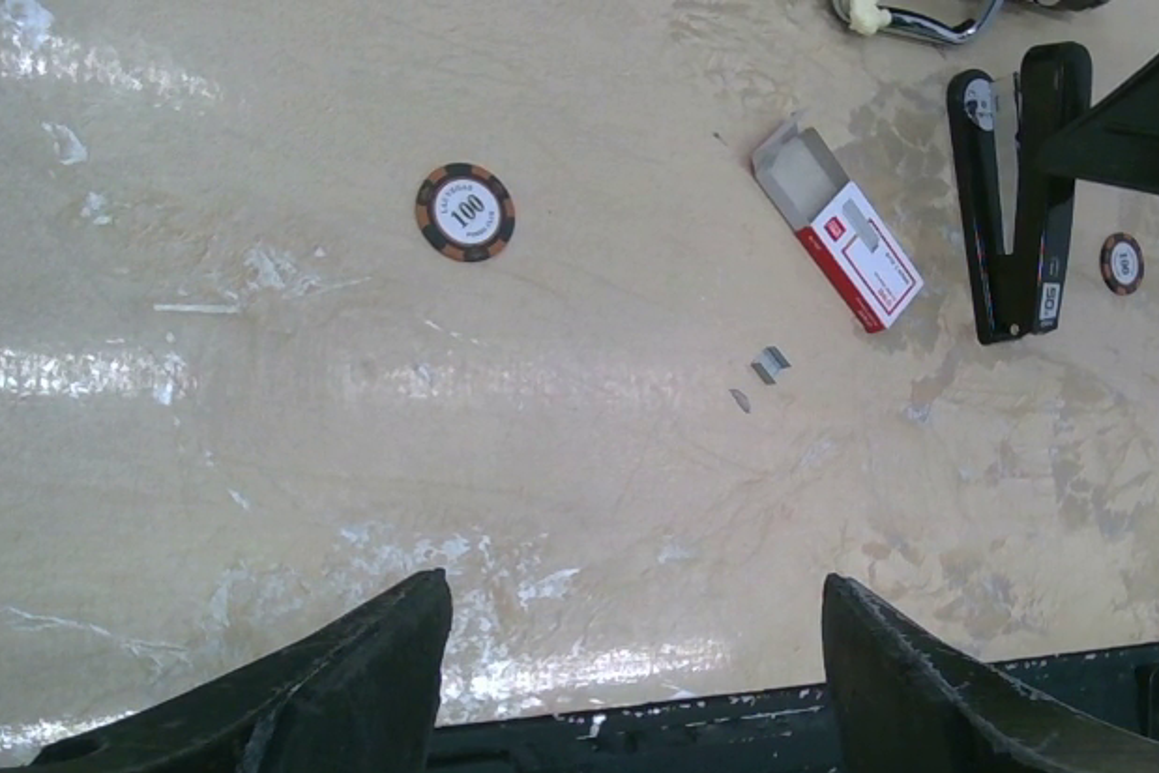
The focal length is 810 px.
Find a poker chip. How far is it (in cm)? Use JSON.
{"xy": [465, 210], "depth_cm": 32.6}
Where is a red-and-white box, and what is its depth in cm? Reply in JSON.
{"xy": [828, 214], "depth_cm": 39.1}
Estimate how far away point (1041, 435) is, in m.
0.481
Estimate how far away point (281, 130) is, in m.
0.298
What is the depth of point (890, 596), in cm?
42.9
